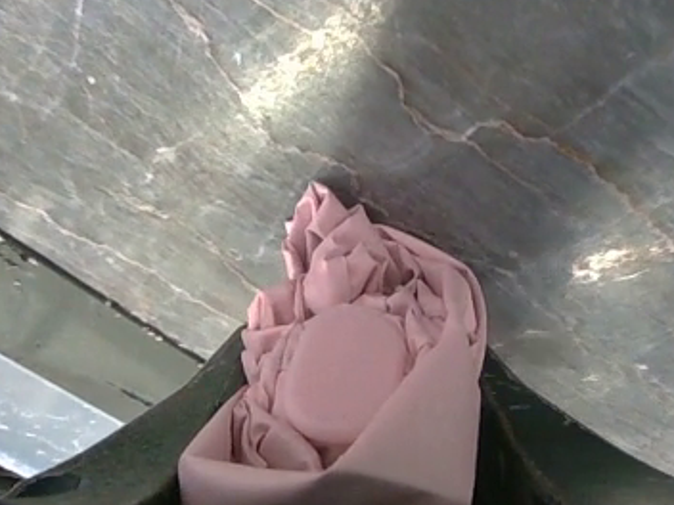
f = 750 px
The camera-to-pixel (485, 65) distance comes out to 3.6 inches.
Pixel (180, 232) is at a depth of 6.5 inches.
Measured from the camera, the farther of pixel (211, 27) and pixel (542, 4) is pixel (211, 27).
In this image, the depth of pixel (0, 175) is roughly 6.9 inches.
